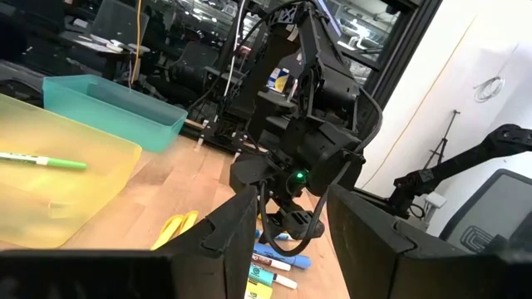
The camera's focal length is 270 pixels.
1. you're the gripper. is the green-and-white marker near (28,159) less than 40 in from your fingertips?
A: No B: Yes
B
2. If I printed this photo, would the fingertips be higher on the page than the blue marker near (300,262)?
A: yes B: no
A
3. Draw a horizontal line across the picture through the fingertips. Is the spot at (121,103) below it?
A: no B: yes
A
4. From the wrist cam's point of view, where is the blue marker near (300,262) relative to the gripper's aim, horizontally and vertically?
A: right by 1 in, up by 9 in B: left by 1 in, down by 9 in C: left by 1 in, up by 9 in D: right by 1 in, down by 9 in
D
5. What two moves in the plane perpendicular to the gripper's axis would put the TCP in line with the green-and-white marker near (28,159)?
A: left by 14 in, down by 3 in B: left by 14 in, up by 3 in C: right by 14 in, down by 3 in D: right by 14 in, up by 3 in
A
